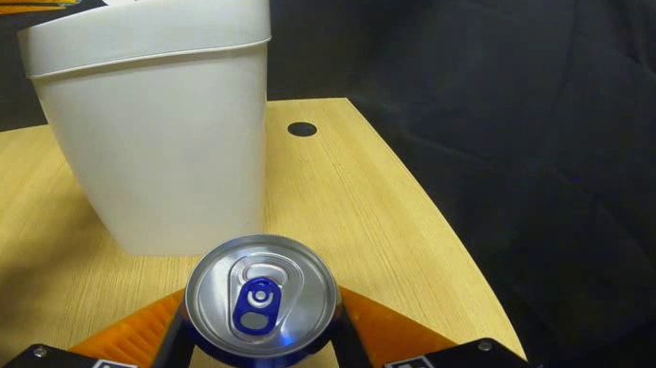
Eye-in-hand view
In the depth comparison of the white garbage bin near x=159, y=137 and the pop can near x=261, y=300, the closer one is the pop can.
